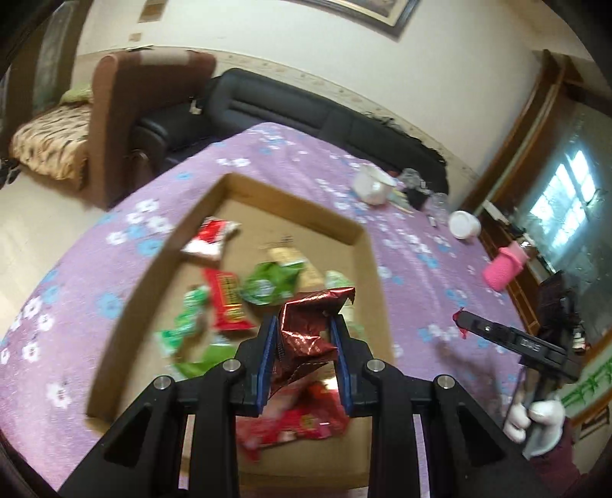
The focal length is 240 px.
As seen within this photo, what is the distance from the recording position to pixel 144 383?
119 mm

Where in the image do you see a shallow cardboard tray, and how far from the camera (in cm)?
(160,268), 16.5 cm

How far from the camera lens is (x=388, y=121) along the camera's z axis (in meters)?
1.400

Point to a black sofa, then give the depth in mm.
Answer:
(287, 107), 1267 mm

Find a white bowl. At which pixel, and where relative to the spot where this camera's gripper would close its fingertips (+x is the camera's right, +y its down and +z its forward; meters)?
[464,224], offset (0.477, -0.137, 0.446)

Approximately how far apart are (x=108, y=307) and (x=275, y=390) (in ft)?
0.471

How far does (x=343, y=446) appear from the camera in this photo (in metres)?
0.141

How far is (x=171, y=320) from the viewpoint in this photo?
0.162 meters

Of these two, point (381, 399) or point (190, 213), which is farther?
point (190, 213)

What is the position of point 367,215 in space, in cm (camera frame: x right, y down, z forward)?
(12.2, -8.3, 43.3)

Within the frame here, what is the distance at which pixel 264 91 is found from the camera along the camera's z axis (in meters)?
1.220

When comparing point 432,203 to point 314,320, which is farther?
point 432,203

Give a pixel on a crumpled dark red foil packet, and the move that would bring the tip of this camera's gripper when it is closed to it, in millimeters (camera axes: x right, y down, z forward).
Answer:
(306, 329), offset (2, 0, -17)

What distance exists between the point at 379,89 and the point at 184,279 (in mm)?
1773

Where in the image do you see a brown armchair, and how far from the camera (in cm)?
[126, 114], 76.4 cm

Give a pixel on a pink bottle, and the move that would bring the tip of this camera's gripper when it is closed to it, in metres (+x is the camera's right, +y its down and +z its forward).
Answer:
(502, 268), offset (0.529, -0.011, 0.330)

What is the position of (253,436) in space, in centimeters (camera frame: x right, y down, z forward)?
(-3.0, 10.4, 10.8)

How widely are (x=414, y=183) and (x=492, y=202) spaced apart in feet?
2.347

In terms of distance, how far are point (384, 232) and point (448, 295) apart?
16.7 centimetres

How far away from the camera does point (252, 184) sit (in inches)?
11.35

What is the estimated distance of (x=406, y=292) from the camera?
0.319 m

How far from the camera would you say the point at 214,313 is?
182 mm

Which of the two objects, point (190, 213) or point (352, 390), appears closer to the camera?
point (352, 390)
